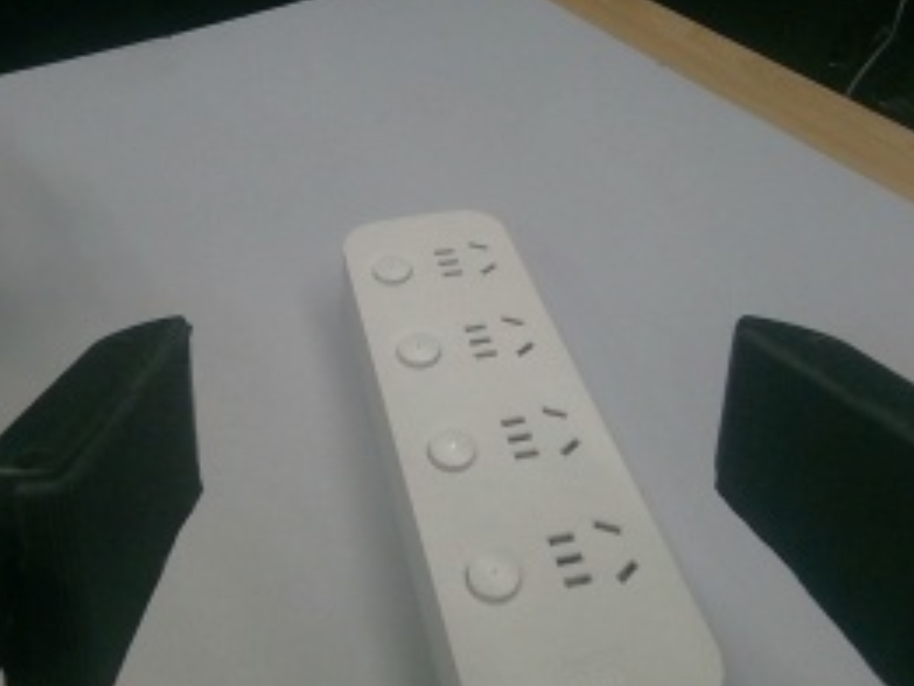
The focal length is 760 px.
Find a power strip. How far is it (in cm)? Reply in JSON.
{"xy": [572, 642], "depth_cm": 19.2}
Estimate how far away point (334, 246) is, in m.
0.35
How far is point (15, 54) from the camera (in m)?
0.57
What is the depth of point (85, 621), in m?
0.07
